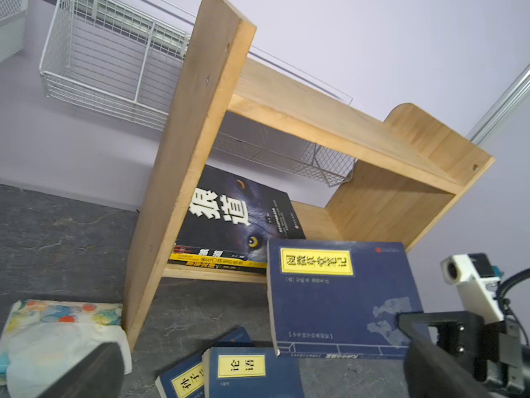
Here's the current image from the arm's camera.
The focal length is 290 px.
Operator: If the navy book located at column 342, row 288 were slid left in the camera's view with the gripper held still, would the two get closer?
Robot: yes
Operator: Which way, left or right, would I slide the gripper in a photo edit to move it toward the navy book?
Robot: right
